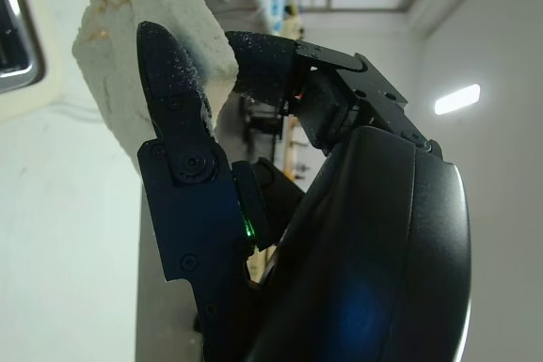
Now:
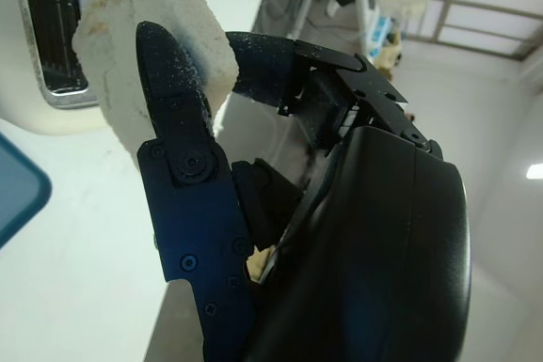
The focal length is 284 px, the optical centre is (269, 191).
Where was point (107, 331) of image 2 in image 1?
out of view
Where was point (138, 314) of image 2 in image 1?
[114, 341]
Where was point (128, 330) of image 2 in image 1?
[108, 361]
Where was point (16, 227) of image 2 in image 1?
out of view
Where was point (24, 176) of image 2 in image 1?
out of view
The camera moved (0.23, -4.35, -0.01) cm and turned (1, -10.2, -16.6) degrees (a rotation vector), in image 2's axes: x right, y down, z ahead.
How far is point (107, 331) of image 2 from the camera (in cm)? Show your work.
Match in image 1: out of view, so can't triangulate
Estimated depth: about 56.1 cm
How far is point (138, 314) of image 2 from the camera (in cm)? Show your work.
Match in image 1: (114, 341)
Lens distortion: small
With the camera's turn undone = (114, 341) rotated by (-1, 10.2, 16.6) degrees = (140, 294)
Shift in y = 294 - 314 = -20 px
Pixels from centre = 294 - 191 = 103 px
Depth = (focal length * move down - pixels from centre * move ahead) / shift = (284 * (-4.35) - 103 * (-0.01)) / (-20) = (-1235.4 - (-1.03)) / (-20) = -1234.37 / (-20) = 61.7 cm
